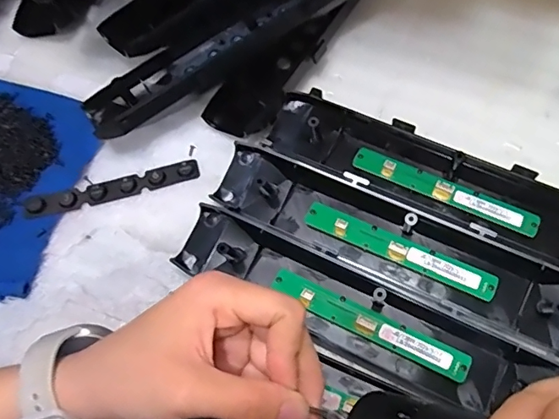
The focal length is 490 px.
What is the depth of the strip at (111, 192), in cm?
36.6
